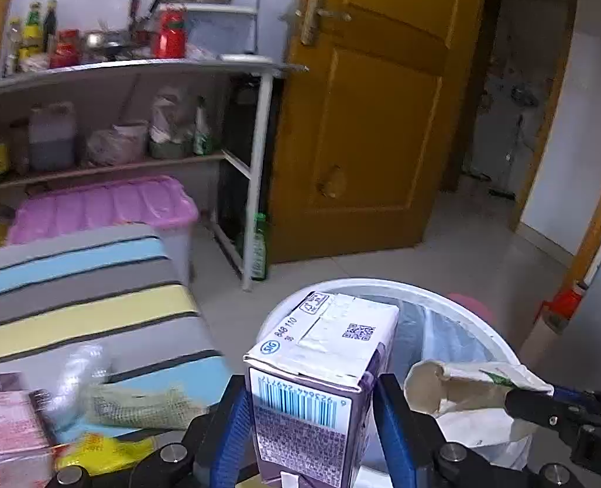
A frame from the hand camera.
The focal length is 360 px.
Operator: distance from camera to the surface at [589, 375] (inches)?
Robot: 21.0 in
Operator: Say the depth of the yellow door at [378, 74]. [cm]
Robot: 116.6 cm
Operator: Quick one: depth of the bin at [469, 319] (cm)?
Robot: 33.8 cm
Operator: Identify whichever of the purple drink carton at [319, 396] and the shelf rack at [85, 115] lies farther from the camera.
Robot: The shelf rack
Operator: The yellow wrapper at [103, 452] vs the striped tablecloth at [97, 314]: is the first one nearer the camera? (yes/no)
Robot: Yes
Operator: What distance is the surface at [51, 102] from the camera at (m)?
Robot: 0.921 m
